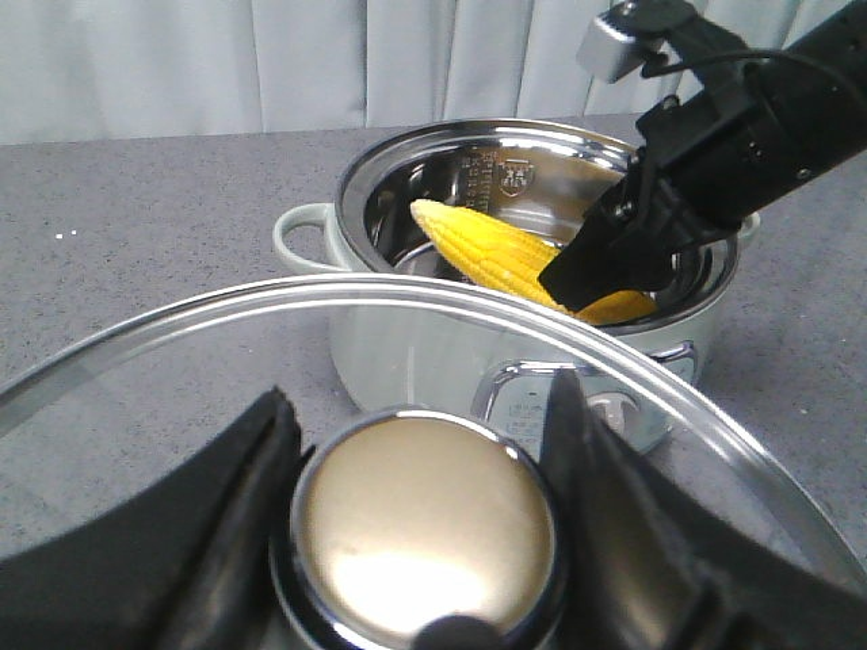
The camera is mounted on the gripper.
- Grasp planning: width of the lid near (423, 522)?
A. 2.2 centimetres
B. 6.0 centimetres
C. 3.7 centimetres
- C
- Tell me which of the corn near (501, 256) and the lid near (423, 522) is more distant from the lens.
A. the corn
B. the lid
- A
